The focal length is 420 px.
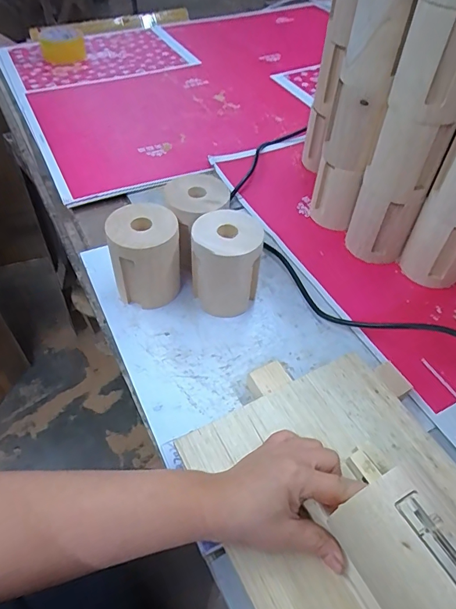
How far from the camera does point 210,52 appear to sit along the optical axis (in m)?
1.117

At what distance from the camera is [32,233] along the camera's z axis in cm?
146.9

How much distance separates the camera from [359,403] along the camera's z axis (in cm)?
41.3

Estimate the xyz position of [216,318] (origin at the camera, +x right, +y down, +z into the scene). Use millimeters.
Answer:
(-14, 17, 513)

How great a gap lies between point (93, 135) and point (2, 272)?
0.745 m

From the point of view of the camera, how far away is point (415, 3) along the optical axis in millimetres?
416

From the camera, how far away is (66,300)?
123.3 centimetres

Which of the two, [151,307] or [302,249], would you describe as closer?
[151,307]

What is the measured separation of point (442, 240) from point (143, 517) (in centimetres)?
44.6

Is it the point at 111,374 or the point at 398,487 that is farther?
the point at 111,374

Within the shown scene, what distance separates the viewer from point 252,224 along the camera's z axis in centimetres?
47.6

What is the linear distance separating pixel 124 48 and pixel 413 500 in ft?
4.132

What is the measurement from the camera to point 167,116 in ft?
2.915

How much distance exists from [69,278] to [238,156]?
0.653m

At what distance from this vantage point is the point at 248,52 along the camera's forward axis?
110.5 cm

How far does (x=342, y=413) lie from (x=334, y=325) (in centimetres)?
13.4

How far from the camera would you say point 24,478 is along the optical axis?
0.286 metres

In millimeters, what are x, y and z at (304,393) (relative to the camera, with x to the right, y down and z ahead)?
(75, 87, 417)

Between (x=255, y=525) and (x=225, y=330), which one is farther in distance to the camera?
(x=225, y=330)

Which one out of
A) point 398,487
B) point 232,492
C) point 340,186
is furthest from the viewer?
point 340,186

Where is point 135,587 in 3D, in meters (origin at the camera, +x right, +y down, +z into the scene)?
(-0.094, 0.286, 0.428)

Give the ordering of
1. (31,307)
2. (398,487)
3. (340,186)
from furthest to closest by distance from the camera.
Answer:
(31,307) > (340,186) > (398,487)

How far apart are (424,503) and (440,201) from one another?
1.151 ft
